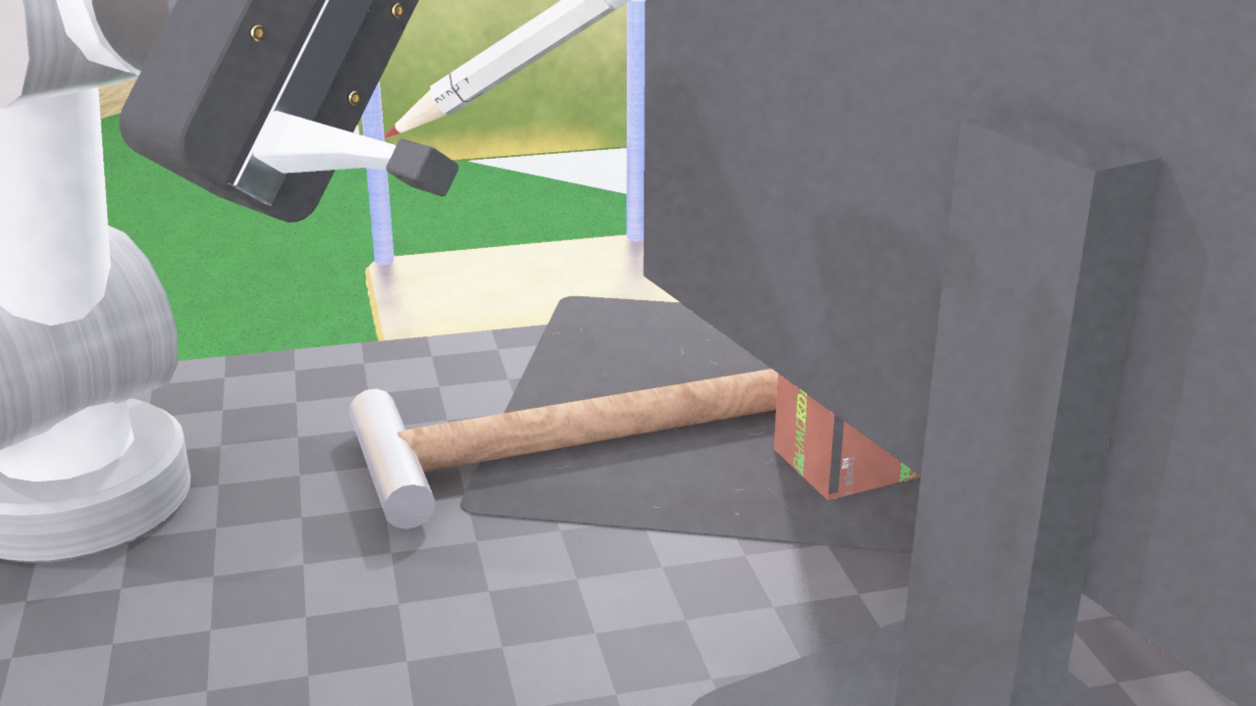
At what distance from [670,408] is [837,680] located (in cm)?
23.5

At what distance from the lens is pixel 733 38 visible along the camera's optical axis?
1.866ft

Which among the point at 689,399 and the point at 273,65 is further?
the point at 689,399

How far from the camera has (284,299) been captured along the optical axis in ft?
9.840

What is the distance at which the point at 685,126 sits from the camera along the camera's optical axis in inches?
24.39

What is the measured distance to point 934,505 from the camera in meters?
0.471

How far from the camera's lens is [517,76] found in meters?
1.935

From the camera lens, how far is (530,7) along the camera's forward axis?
189.6 centimetres

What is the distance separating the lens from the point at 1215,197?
0.373 metres

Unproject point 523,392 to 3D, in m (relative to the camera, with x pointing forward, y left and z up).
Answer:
(0.849, 0.065, -0.025)

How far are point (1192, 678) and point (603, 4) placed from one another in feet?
1.387

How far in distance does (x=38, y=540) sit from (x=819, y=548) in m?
0.391

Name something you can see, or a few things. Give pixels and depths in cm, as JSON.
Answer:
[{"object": "hammer", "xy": [533, 431], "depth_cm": 76.7}]

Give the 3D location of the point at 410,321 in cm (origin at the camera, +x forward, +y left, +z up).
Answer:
(182.3, 28.9, 4.2)

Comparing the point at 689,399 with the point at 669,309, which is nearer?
the point at 689,399

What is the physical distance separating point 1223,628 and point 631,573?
1.080 feet

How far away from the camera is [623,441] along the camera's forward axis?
31.30 inches

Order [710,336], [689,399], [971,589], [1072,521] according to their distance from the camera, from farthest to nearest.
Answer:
[710,336], [689,399], [971,589], [1072,521]
